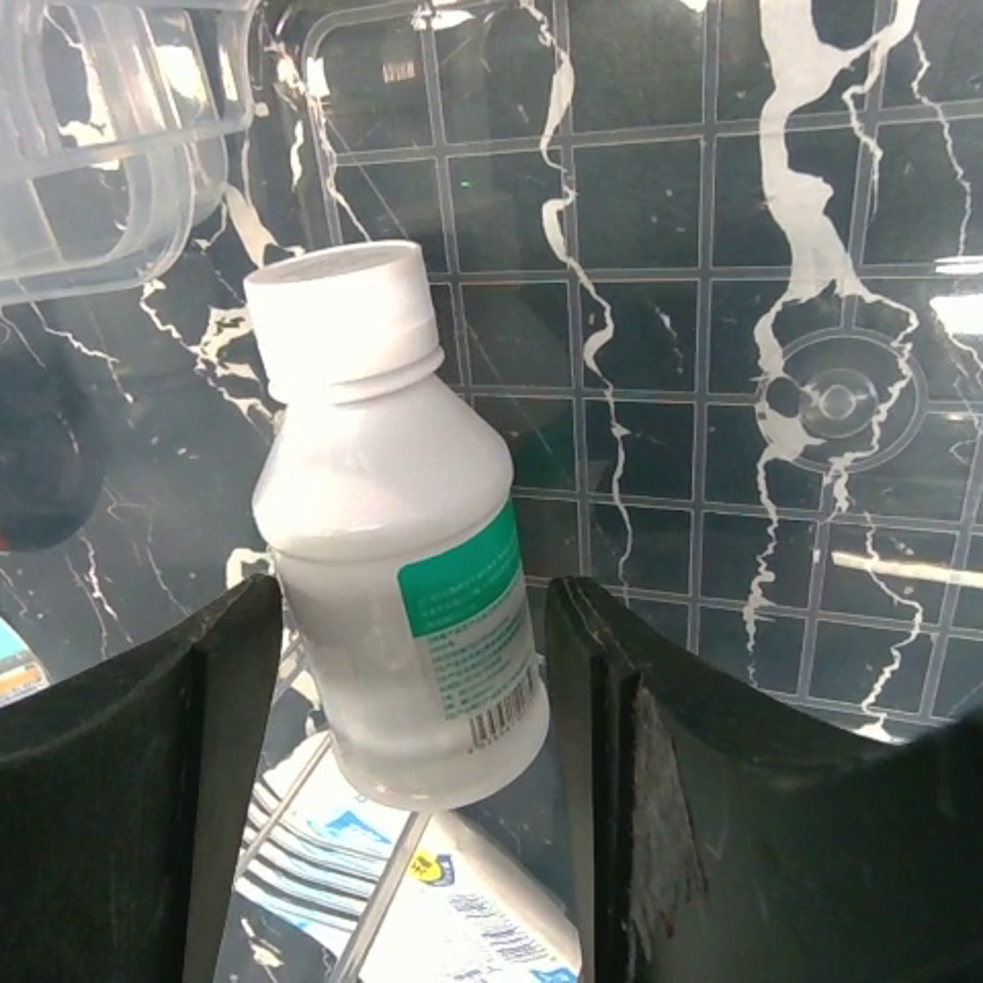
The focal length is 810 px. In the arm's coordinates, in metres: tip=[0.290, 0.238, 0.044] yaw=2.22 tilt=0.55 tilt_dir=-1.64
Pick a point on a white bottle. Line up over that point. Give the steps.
White bottle: at (383, 517)
Where the gripper would land: (412, 589)
Offset right in the image: about 0.001 m
Offset up in the image: about 0.023 m
Image right, in the arm's axes = (cos(yaw), sin(yaw)) = (cos(2.22), sin(2.22)) = (-0.605, 0.797)
Image up, in the arm's axes = (-sin(yaw), cos(yaw)) = (-0.797, -0.605)
Move = offset right * image right + offset up * image up = 0.001 * (-0.605, 0.797) + 0.023 * (-0.797, -0.605) = (-0.019, -0.013) m
Target = tip + move = (0.290, 0.238) + (-0.019, -0.013) = (0.271, 0.225) m
Length of the move = sqrt((-0.019)^2 + (-0.013)^2) = 0.023 m
Lined up already (within 0.02 m)? 0.023 >= 0.02, so no
